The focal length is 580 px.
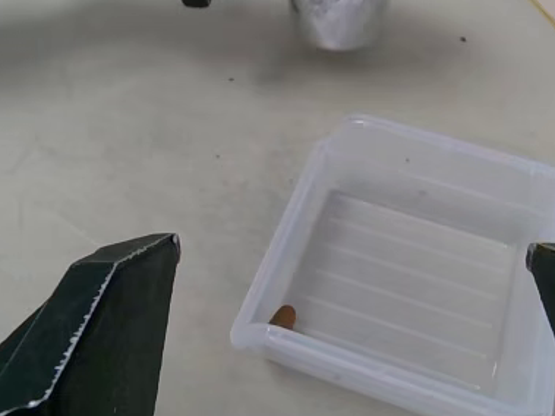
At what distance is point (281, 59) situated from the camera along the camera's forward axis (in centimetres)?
29.3

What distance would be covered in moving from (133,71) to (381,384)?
192mm

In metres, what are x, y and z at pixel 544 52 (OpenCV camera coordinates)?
(0.143, -0.084, 0.300)

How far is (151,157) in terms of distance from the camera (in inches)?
10.24

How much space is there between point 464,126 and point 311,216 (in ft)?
0.297

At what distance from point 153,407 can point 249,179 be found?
6.60 inches

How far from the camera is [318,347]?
0.188 m

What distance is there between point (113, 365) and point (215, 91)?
222 mm

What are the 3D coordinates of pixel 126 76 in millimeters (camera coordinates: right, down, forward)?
(-73, -64, 286)

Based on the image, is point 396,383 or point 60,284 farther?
point 396,383

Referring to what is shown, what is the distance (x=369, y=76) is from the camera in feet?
0.941

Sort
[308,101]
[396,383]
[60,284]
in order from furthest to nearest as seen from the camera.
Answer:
[308,101] > [396,383] > [60,284]

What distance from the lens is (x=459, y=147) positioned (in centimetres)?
23.2

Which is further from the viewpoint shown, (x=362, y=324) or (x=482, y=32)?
(x=482, y=32)

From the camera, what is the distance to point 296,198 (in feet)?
0.744

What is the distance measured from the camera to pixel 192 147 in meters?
0.263

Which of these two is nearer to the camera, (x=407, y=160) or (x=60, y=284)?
(x=60, y=284)

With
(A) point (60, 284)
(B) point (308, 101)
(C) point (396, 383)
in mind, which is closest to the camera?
(A) point (60, 284)

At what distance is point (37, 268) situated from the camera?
232mm

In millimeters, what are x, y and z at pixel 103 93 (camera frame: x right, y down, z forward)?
(-83, -55, 281)

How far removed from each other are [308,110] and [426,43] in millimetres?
81

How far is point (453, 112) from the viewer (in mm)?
274
